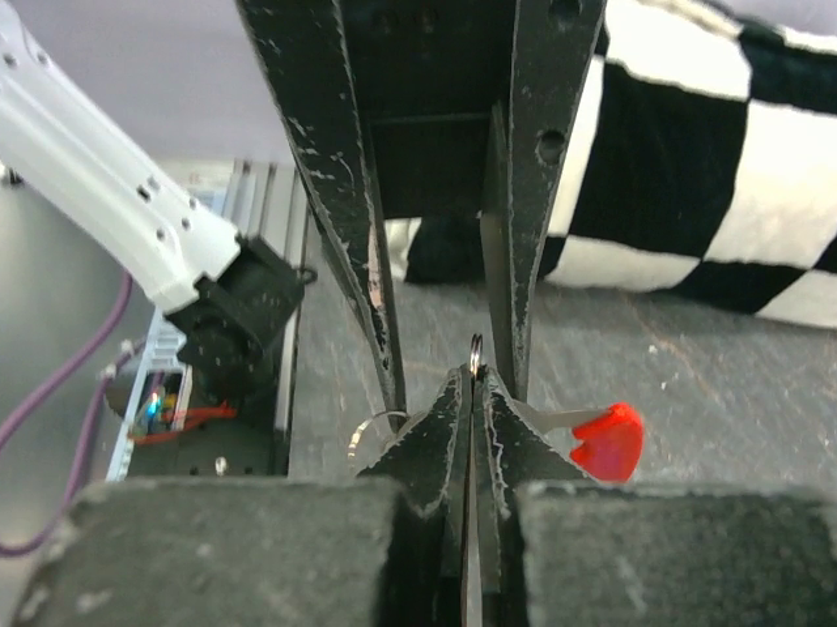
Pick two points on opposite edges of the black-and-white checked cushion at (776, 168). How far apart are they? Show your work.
True size: about 30.3 cm
Opposite edges: (750, 313), (802, 33)
Size in the image = sqrt((802 - 750)^2 + (313 - 33)^2) = 285 px
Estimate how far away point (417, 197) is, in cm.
18.7
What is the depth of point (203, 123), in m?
0.638
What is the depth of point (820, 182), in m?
0.549
